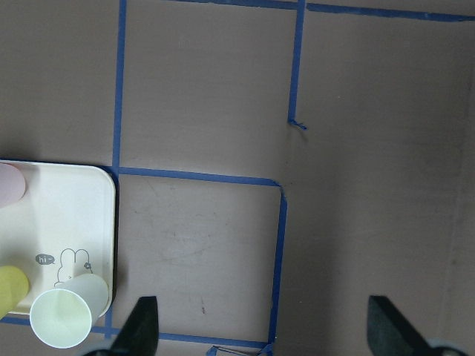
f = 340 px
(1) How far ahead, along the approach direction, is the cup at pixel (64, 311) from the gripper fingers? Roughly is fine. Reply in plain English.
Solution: 30cm in the pointing direction.
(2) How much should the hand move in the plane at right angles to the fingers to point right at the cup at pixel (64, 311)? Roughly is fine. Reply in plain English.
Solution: That's 26cm left and 16cm down.
